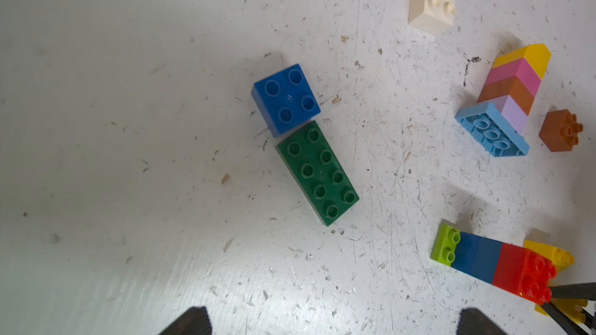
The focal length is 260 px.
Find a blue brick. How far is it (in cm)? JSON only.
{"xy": [282, 94], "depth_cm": 15.7}
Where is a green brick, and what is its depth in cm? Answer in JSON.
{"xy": [305, 150], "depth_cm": 17.3}
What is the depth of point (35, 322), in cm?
12.9
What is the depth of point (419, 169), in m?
0.223
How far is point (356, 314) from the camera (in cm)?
20.1
